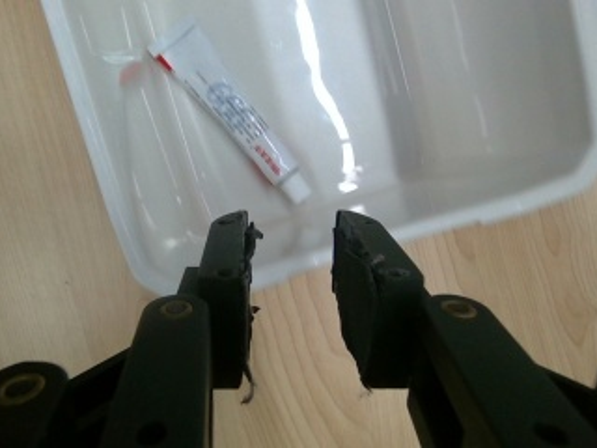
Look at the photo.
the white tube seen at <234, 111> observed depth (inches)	10.1
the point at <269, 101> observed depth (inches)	10.2
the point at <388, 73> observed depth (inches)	10.5
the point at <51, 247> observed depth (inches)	10.0
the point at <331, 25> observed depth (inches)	10.2
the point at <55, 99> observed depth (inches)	9.7
